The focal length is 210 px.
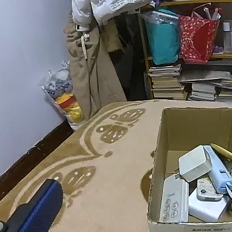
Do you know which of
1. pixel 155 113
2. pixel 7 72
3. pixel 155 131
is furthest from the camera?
pixel 7 72

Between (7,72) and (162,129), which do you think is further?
(7,72)

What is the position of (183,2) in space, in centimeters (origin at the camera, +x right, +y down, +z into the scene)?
(34.7, -63.1, 101.0)

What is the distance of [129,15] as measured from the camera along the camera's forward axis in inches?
49.53

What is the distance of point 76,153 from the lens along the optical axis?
1.821 ft

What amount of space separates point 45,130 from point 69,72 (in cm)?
41.8

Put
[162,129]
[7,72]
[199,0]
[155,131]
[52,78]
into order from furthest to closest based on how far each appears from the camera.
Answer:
[52,78] → [7,72] → [199,0] → [155,131] → [162,129]

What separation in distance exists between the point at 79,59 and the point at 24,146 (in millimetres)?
641

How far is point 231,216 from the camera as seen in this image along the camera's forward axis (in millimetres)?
275

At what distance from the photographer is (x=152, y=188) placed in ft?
0.84

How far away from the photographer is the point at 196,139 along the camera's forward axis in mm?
421

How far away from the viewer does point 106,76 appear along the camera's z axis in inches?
51.28

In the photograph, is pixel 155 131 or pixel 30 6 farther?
pixel 30 6

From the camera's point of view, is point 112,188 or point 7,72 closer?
point 112,188

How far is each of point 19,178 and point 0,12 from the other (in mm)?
1003

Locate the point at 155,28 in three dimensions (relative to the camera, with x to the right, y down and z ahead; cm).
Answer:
(20.3, -48.0, 108.3)

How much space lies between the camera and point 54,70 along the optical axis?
138.8 cm

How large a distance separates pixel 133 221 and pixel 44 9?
1.39m

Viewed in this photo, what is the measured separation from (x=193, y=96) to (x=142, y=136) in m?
0.84

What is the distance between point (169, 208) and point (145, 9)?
109.5 cm

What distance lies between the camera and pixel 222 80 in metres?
1.14

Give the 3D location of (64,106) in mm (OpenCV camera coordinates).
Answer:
(-329, -58, 1327)

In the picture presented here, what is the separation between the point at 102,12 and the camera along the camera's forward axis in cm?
90.3
